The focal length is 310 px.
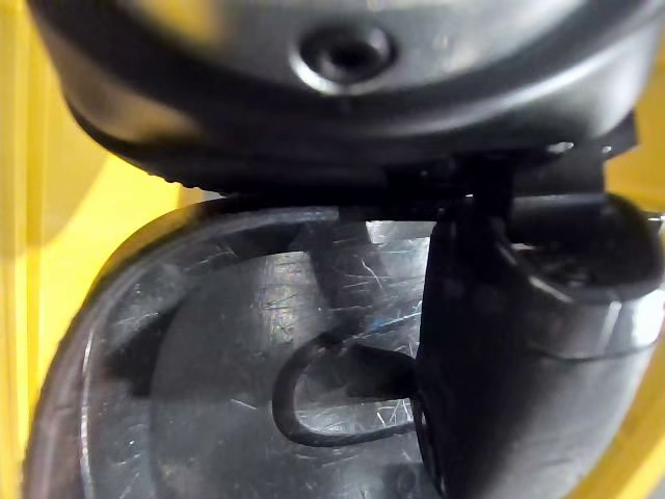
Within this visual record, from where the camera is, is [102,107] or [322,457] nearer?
[102,107]

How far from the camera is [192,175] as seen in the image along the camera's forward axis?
6.5cm

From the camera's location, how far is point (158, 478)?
0.303ft

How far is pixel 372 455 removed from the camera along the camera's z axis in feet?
0.373

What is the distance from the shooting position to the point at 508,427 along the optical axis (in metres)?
0.061

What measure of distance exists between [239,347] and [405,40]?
0.279 ft

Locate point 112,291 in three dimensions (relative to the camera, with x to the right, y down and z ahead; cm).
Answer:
(-5.6, 0.6, 7.5)

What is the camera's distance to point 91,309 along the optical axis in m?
0.073

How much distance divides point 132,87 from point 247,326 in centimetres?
6.4

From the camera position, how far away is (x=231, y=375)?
0.311 feet

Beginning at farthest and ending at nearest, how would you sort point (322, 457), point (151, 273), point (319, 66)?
1. point (322, 457)
2. point (151, 273)
3. point (319, 66)

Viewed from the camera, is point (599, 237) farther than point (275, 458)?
No

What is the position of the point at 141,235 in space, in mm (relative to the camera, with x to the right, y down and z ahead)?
(-51, -8, 77)

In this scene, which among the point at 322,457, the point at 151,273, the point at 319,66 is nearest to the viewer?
the point at 319,66

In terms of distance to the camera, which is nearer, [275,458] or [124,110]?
[124,110]

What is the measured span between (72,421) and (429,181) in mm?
103

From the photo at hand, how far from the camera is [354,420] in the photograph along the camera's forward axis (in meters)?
0.109

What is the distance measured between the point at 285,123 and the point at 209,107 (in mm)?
12

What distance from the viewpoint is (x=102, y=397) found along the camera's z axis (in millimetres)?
81

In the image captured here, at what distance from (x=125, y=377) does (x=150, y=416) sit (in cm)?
1.6

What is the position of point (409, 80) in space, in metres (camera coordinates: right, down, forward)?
(0.009, -0.027, 0.044)

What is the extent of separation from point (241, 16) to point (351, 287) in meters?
0.069

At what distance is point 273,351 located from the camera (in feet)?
0.315
